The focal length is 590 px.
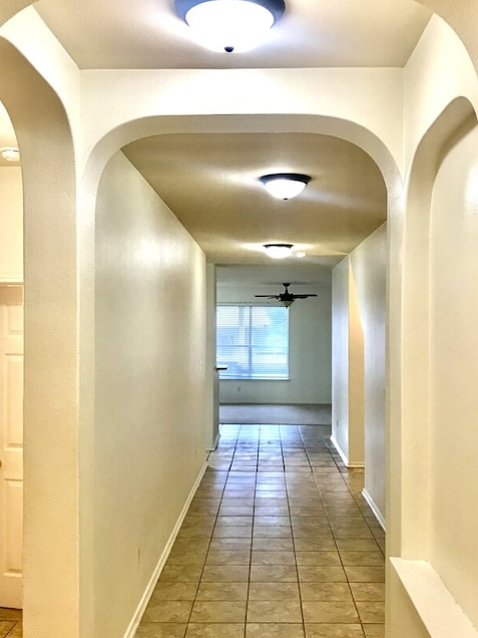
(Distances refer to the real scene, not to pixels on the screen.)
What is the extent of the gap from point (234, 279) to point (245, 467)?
220 inches

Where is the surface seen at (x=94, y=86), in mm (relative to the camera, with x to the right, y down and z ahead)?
(-518, -833, 2149)

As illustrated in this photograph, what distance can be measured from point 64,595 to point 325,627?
5.91 feet

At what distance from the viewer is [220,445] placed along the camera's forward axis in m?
8.46

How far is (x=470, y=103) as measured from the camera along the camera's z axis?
5.11ft

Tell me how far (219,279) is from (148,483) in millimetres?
8929

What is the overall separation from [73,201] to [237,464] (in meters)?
5.66

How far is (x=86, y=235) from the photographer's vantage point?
2160mm

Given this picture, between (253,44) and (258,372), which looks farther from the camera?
(258,372)

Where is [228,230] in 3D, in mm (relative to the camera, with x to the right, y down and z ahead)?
(-94, -840, 5619)

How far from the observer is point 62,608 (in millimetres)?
2068

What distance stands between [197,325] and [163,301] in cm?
211

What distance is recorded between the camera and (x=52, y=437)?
2.08 m

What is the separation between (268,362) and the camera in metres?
13.4

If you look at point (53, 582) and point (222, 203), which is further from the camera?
point (222, 203)

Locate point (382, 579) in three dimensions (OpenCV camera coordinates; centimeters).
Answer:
(96, 175, 391)

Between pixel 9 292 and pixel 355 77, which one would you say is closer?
pixel 355 77

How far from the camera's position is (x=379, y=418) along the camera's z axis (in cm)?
524

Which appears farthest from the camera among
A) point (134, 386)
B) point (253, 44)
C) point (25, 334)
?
point (134, 386)

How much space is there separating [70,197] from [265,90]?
30.8 inches

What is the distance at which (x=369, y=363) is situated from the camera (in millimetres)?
5939

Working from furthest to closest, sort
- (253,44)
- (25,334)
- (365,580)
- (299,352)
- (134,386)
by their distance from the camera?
(299,352) > (365,580) > (134,386) > (25,334) > (253,44)

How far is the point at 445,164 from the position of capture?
1923 mm
